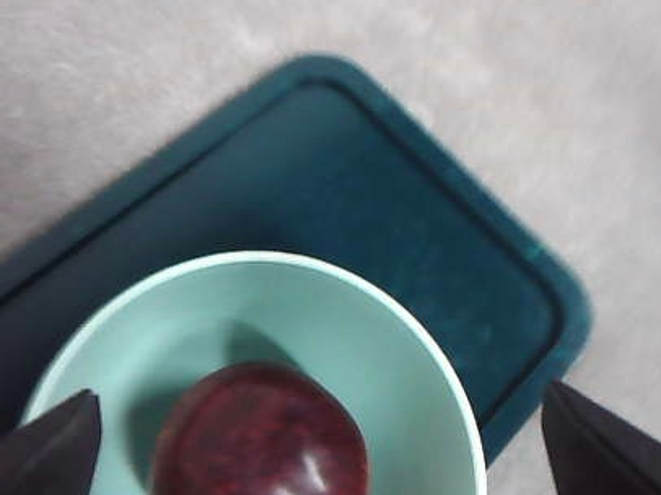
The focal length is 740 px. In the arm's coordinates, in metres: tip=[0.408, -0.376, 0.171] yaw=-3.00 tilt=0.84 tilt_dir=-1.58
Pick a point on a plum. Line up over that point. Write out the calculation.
Plum: pixel (259, 474)
Where the gripper would land: (279, 481)
Error right in the image ≈ -0.006 m
Error up in the image ≈ 0.001 m
Image right, in the arm's axes = (cos(yaw), sin(yaw)) = (cos(-3.00), sin(-3.00)) = (-0.990, -0.141)
Image up, in the arm's axes = (-sin(yaw), cos(yaw)) = (0.141, -0.990)
Move = error right × image right + error up × image up = -0.006 × (-0.990, -0.141) + 0.001 × (0.141, -0.990) = (0.006, 0.000) m
New position = tip + move = (0.408, -0.376) + (0.006, 0.000) = (0.414, -0.376) m
Distance to move = √(0.006² + 0.000²) = 0.006 m
Lined up already (within 0.02 m)? 0.006 < 0.02, so yes
